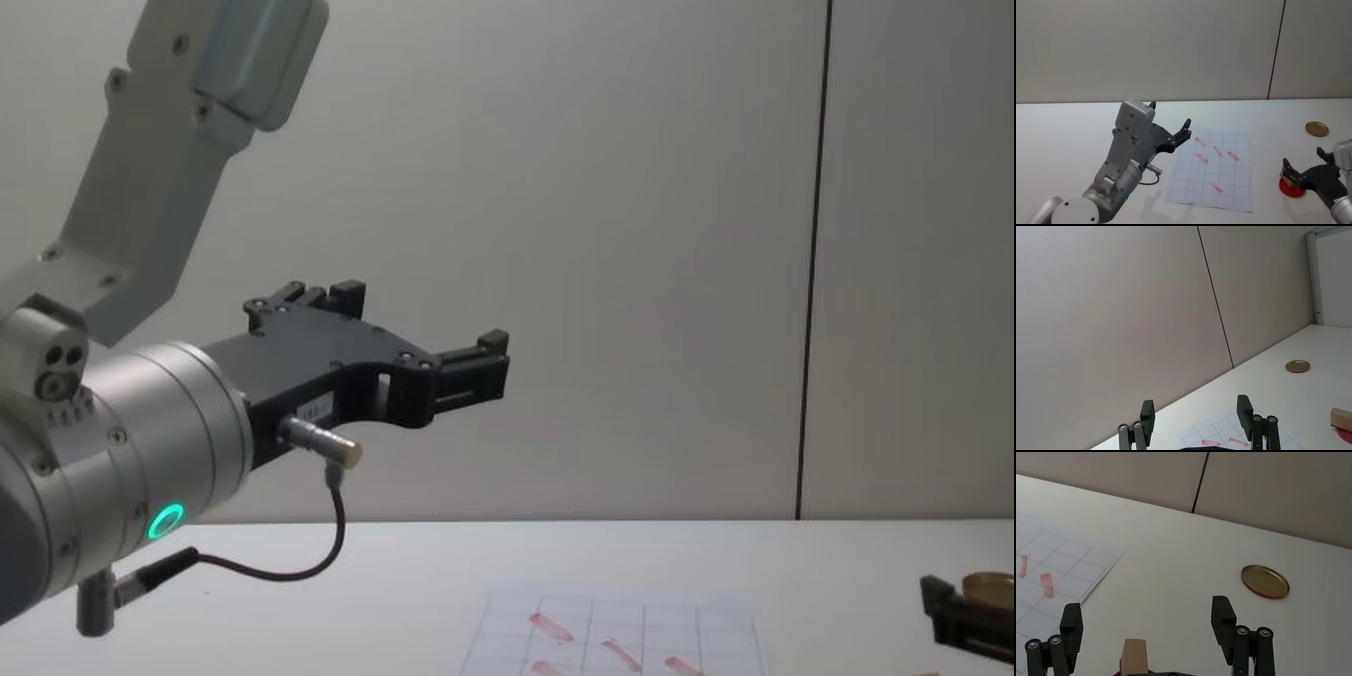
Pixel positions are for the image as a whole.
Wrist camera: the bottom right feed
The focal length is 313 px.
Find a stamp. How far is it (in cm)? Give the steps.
Pixel: (1134, 658)
Endpoints: (1121, 656), (1146, 656)
Apparent size = 1146 - 1121 = 25 px
Actual size ≈ 2.1 cm
Depth = focal length * actual size / apparent size = 313 * 2.1 / 25 = 26.3 cm
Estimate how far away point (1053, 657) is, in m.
0.14
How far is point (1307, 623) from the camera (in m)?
0.36
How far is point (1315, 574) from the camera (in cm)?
43.7
